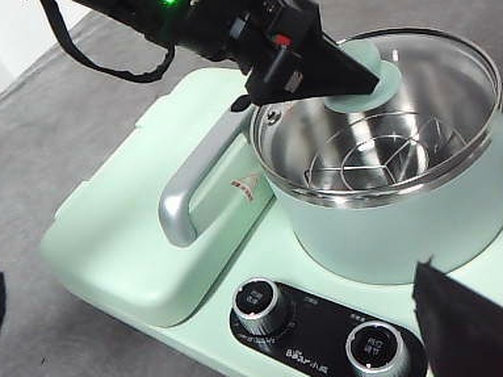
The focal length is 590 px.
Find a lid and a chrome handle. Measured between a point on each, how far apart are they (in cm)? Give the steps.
Lid: pixel (334, 151), depth ≈ 39.8 cm
Chrome handle: pixel (174, 208), depth ≈ 43.5 cm
Offset across the image ≈ 11.8 cm
Depth offset = 43.5 − 39.8 = 3.7 cm
Total distance = √(offset across the image² + depth offset²) = √(11.8² + 3.7²) = 12.4 cm
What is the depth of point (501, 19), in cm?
63.6
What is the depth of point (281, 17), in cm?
32.1
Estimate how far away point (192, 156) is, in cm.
45.9
